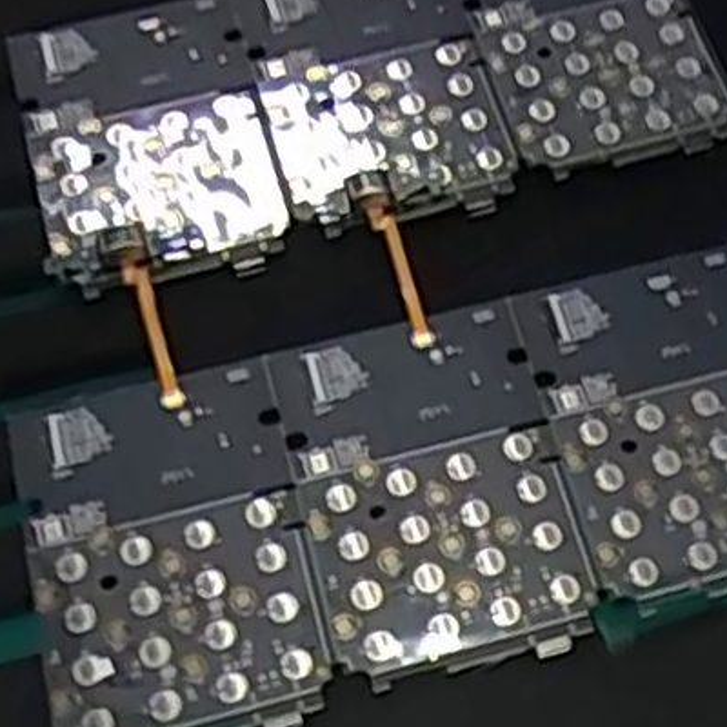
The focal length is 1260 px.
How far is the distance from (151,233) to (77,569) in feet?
0.28

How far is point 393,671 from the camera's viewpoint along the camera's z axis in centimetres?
24.8

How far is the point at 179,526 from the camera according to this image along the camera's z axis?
26.6 centimetres

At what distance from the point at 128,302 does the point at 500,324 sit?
0.275 feet

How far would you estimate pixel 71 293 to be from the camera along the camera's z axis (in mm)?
298

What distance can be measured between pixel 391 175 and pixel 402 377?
0.170 feet

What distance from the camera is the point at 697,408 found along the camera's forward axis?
0.879 ft

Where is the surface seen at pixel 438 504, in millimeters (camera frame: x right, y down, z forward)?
(16, 30, 263)

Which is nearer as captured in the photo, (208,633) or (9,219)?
(208,633)

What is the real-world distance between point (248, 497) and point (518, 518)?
2.24 inches

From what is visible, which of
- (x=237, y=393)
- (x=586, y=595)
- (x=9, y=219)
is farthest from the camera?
(x=9, y=219)

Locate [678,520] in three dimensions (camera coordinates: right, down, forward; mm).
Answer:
(66, 33, 256)

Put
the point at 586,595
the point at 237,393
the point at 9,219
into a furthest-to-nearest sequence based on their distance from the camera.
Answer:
1. the point at 9,219
2. the point at 237,393
3. the point at 586,595

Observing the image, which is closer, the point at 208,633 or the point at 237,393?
the point at 208,633

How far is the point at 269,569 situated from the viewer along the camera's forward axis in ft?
0.85

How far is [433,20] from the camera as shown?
0.32 m

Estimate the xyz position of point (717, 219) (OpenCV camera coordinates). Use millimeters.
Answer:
(86, -35, 302)

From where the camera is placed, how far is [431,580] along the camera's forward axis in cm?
25.5

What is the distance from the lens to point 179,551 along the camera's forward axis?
26.3 centimetres

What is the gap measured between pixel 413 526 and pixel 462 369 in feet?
0.12

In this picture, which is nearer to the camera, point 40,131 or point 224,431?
point 224,431

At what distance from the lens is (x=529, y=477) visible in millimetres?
264
